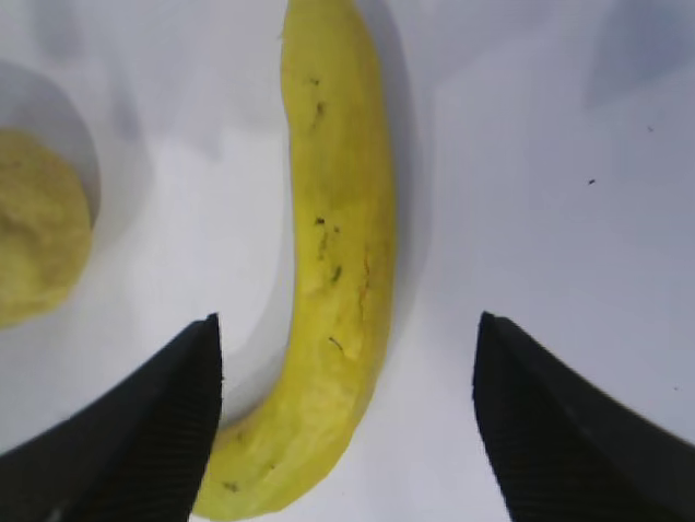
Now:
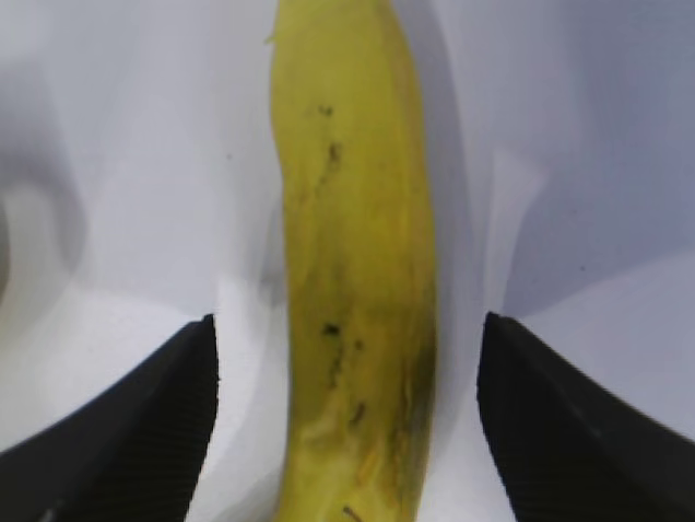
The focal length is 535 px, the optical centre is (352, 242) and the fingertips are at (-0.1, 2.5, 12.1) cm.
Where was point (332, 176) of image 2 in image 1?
[319, 123]
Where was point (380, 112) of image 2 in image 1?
[350, 81]
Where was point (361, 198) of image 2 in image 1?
[337, 136]
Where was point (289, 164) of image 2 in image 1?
[292, 115]
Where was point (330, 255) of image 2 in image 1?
[318, 173]
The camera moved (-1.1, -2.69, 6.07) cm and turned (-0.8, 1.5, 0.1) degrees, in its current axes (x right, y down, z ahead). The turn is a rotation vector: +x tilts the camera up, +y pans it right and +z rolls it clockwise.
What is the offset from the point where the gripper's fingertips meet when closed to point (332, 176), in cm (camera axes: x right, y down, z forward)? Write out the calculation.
Match in image 1: (319, 123)
Lens distortion: small
Without the rotation = (319, 123) rotated by (0.8, -1.5, -0.1) degrees = (305, 115)
Shift in y = 115 - 176 = -61 px
Pixels from centre = 115 - 242 = -127 px
Depth = (focal length * move down - pixels from centre * move ahead) / shift = (535 * (-2.69) - (-127) * 6.07) / (-61) = (-1439.15 - (-770.89)) / (-61) = -668.26 / (-61) = 11.0 cm
Right of the camera = (x - centre x) * depth / focal length = (332 - 352) * 11.0 / 535 = -0.4 cm
Down from the camera = (y - centre y) * depth / focal length = (176 - 242) * 11.0 / 535 = -1.4 cm
From the fingertips = (right, down, depth) - fingertips = (-0.4, -1.4, 11.0) - (-0.1, 2.5, 12.1) = (-0.3, -3.9, -1.1) cm
If I closed now, would that point be between the fingertips? no
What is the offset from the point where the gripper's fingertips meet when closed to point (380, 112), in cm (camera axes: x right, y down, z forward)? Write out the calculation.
Match in image 1: (350, 81)
Lens distortion: small
Without the rotation = (350, 81) rotated by (0.8, -1.5, -0.1) degrees = (336, 73)
Shift in x = 336 - 380 = -44 px
Pixels from centre = 336 - 352 = -16 px
Depth = (focal length * move right - pixels from centre * move ahead) / shift = (535 * (-1.1) - (-16) * 6.07) / (-44) = (-588.5 - (-97.12)) / (-44) = -491.38 / (-44) = 11.2 cm
Right of the camera = (x - centre x) * depth / focal length = (380 - 352) * 11.2 / 535 = 0.6 cm
Down from the camera = (y - centre y) * depth / focal length = (112 - 242) * 11.2 / 535 = -2.7 cm
From the fingertips = (right, down, depth) - fingertips = (0.6, -2.7, 11.2) - (-0.1, 2.5, 12.1) = (0.7, -5.2, -0.9) cm
If I closed now, would that point be between the fingertips? no
